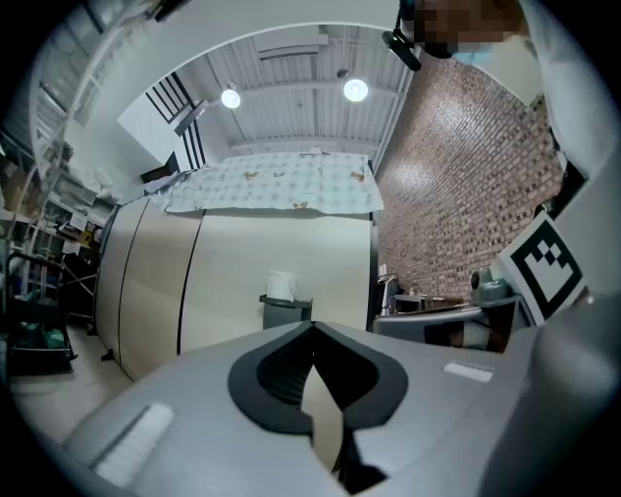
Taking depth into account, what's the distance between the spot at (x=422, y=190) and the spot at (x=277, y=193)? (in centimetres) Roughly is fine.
approx. 285 cm
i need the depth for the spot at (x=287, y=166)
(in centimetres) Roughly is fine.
approx. 74 cm
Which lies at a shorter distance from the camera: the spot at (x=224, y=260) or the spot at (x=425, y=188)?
the spot at (x=224, y=260)
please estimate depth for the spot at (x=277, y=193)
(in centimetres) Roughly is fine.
approx. 68 cm
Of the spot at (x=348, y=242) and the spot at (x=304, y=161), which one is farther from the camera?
the spot at (x=304, y=161)
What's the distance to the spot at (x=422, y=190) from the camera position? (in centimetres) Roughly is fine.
approx. 225 cm
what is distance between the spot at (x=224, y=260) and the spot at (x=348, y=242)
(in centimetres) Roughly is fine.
approx. 57 cm
